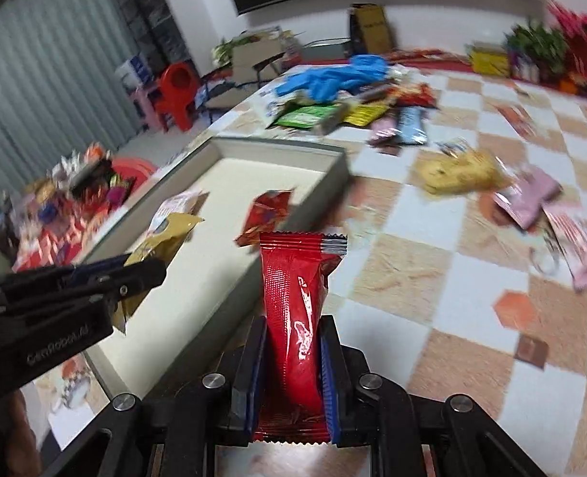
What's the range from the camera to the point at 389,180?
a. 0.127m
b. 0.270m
b.
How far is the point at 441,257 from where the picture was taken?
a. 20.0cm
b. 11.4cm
a.
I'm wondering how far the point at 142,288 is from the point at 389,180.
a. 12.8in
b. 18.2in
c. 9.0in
c.
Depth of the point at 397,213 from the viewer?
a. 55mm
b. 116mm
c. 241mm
c.
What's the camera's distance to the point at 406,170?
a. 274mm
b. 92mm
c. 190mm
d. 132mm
a.
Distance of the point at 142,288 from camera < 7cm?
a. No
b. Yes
a.
